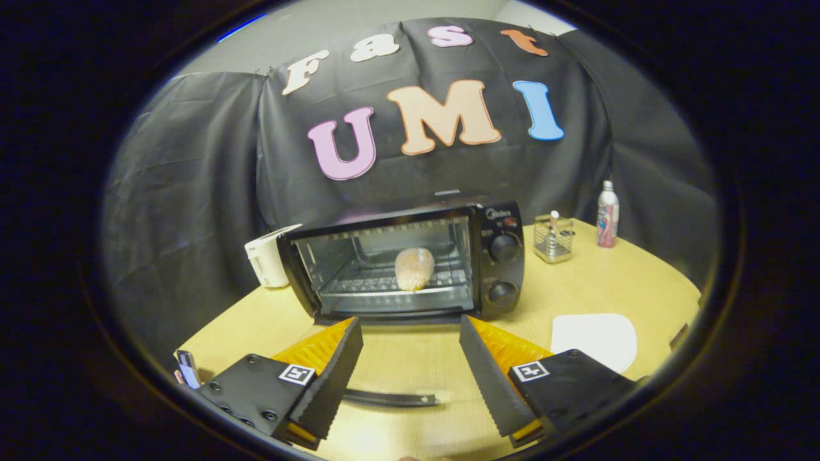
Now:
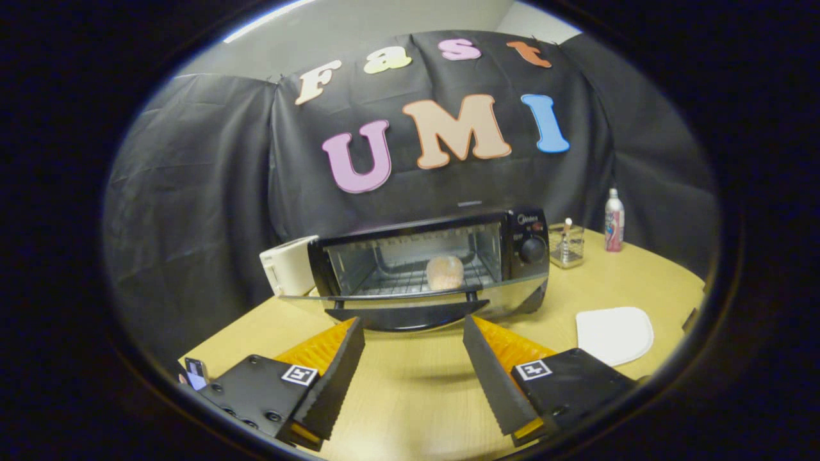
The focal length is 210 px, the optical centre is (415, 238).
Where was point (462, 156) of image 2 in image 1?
[449, 142]
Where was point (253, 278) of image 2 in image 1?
[242, 268]
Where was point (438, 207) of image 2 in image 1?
[423, 195]
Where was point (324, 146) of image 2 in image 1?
[310, 134]
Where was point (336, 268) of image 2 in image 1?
[305, 261]
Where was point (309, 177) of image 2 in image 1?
[295, 165]
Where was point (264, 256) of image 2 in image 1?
[249, 247]
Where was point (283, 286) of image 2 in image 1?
[267, 276]
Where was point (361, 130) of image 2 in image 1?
[346, 118]
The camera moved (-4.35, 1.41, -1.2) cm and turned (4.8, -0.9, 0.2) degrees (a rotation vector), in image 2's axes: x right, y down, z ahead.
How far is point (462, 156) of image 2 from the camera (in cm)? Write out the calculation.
Same point in image 1: (449, 142)
Lens distortion: too large to triangulate
Estimated depth ~ 66.6 cm
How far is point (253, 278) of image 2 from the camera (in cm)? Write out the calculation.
Same point in image 1: (242, 268)
Lens distortion: too large to triangulate
Estimated depth ~ 72.5 cm
